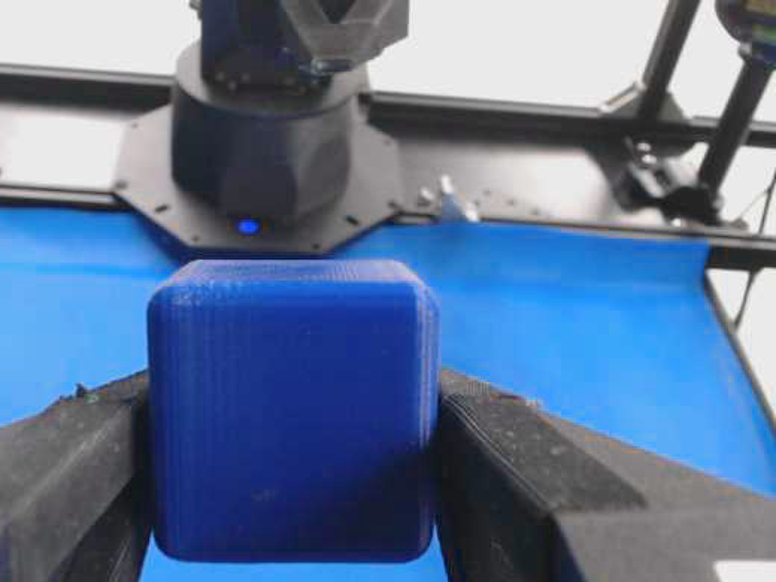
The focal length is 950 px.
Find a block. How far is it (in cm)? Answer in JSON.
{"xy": [290, 412], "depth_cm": 13.6}
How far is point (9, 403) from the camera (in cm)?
52.4
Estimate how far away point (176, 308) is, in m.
0.134
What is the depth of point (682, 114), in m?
0.778
